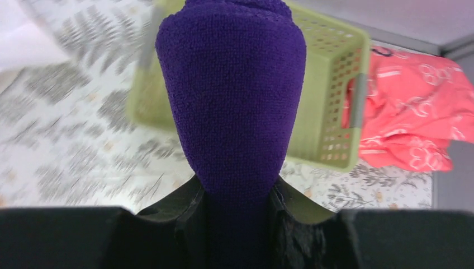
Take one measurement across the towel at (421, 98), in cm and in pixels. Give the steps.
True span ≈ 20.1 cm
Endpoints: (413, 170), (427, 54)
Span in the image = √((427 - 413)² + (170 - 54)²) = 117 px
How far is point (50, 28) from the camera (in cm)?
32.9
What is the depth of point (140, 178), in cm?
33.7
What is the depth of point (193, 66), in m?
0.095
